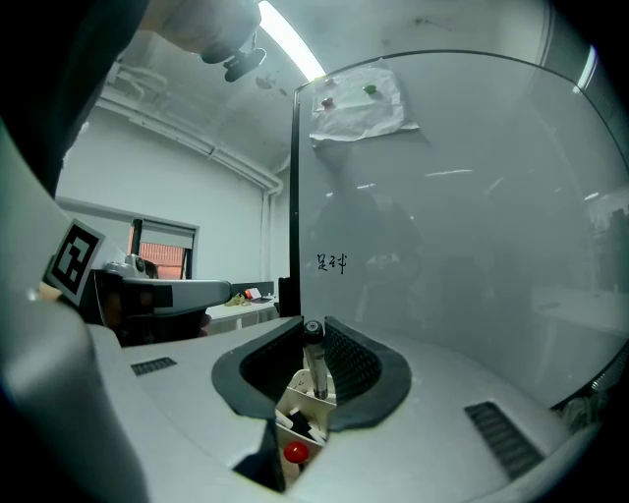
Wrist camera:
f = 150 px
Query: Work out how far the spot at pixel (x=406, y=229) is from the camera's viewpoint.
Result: 0.18 m.
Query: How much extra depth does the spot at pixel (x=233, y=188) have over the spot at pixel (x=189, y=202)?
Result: 0.61 m.
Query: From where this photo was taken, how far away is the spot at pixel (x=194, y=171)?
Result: 1.68 m.
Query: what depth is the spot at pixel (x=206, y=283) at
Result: 0.12 m.
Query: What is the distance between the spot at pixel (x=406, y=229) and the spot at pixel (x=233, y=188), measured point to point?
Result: 2.74 m.
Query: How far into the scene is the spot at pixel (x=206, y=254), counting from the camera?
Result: 1.81 m.
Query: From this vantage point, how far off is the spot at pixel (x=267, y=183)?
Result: 2.62 m.
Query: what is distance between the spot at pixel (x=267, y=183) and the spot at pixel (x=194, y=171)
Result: 1.29 m.
